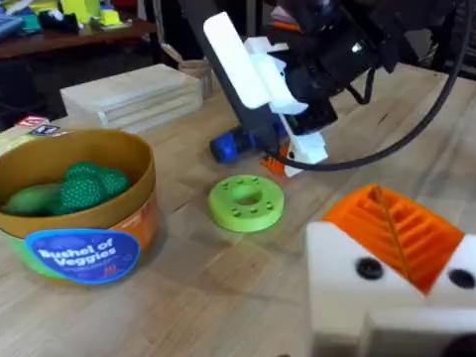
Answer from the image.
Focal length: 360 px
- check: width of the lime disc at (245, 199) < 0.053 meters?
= no
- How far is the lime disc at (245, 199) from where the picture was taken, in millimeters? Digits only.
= 435
